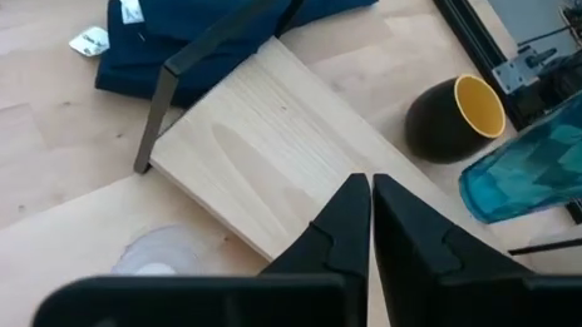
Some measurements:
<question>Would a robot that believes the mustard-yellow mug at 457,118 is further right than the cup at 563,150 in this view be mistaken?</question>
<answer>yes</answer>
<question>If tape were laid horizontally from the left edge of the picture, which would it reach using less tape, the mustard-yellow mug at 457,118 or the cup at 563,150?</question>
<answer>the mustard-yellow mug</answer>
